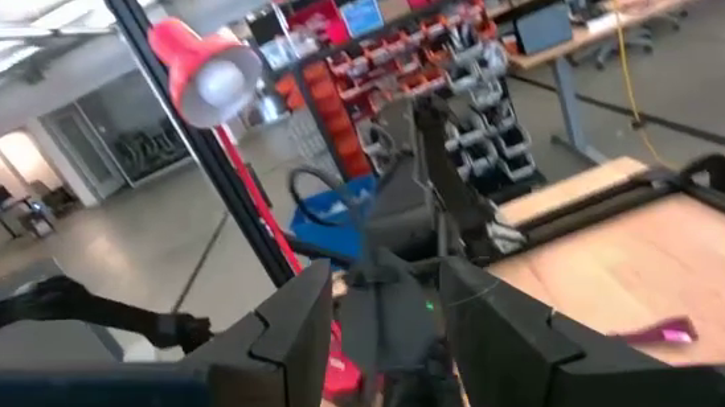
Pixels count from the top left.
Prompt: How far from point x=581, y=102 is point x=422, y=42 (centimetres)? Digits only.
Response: 189

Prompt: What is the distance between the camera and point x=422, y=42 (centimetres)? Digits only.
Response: 226

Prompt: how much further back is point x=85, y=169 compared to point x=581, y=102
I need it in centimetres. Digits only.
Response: 185

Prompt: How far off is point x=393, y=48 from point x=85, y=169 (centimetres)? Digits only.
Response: 487

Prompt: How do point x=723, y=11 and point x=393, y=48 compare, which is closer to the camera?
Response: point x=393, y=48

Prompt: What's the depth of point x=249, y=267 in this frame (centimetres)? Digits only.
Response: 319

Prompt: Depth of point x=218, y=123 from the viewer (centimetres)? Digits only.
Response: 55

